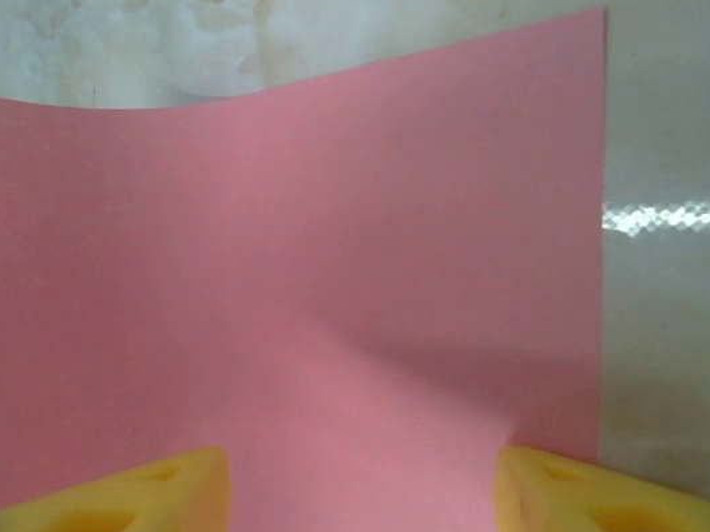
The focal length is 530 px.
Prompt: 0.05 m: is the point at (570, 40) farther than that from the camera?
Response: Yes

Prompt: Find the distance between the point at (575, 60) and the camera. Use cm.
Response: 7.5 cm

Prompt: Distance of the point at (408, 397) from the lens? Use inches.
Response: 4.1 in

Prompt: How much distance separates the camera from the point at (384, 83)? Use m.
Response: 0.097 m

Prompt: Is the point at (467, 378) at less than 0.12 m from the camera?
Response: Yes

